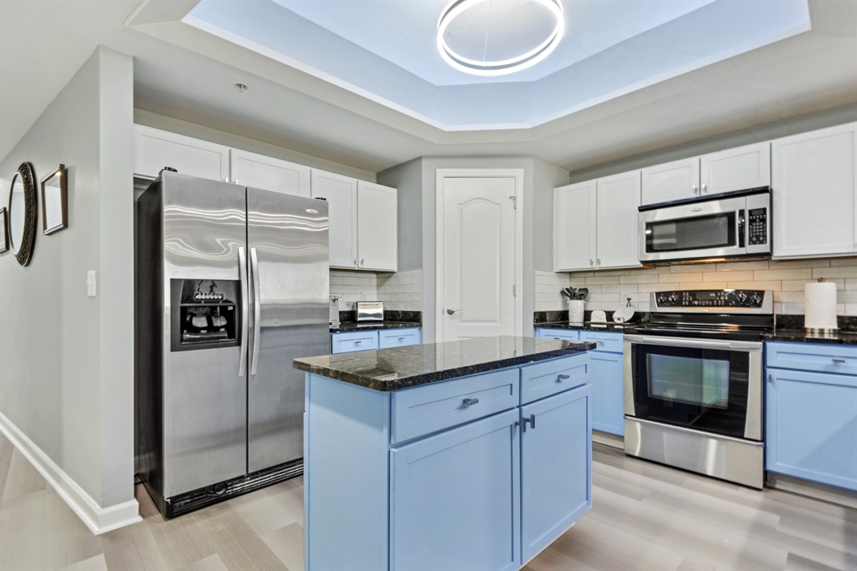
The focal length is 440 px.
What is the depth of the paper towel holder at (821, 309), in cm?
271.5
